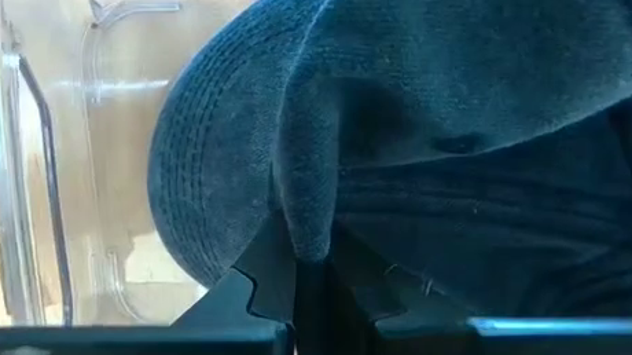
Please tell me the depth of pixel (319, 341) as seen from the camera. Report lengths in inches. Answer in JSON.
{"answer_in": 3.3}

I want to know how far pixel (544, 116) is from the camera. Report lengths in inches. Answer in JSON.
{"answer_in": 4.6}

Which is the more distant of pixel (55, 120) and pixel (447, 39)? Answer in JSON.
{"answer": "pixel (55, 120)"}

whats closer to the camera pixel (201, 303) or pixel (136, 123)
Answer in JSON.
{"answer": "pixel (201, 303)"}

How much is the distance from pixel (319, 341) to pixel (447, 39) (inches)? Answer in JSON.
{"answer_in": 2.8}

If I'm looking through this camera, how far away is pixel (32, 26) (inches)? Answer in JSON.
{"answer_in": 6.5}

